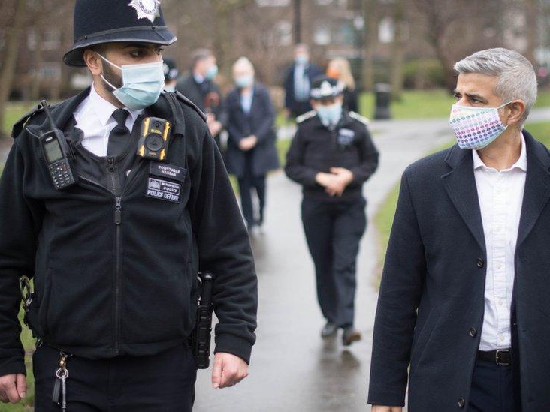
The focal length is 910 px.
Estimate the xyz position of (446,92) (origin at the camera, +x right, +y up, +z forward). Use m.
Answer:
(9.72, 6.42, 51.16)

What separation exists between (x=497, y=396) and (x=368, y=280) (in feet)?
19.3

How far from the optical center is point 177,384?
3096 mm

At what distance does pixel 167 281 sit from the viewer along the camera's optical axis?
3.04 metres

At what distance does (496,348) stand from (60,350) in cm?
150

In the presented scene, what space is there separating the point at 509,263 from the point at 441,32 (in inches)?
1763

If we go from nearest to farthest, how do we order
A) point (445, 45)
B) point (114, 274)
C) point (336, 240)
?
point (114, 274) → point (336, 240) → point (445, 45)

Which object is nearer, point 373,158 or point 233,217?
point 233,217

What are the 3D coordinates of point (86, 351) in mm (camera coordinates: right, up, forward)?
(-615, -476, 2990)

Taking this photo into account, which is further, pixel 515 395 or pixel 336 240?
pixel 336 240

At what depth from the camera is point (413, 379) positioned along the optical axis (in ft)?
10.8

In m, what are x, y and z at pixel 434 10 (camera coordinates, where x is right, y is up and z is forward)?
(7.98, 9.81, 45.21)

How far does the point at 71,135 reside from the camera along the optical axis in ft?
10.2

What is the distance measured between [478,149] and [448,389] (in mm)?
882

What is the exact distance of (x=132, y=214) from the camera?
299cm

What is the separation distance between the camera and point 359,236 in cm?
733

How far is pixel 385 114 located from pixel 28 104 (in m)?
18.1

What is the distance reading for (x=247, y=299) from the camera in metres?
3.31

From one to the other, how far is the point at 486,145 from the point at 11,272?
1744mm

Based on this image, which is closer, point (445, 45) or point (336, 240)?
point (336, 240)

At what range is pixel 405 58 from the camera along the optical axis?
62622 millimetres

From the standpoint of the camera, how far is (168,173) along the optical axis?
3060 millimetres

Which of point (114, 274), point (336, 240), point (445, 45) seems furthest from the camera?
point (445, 45)
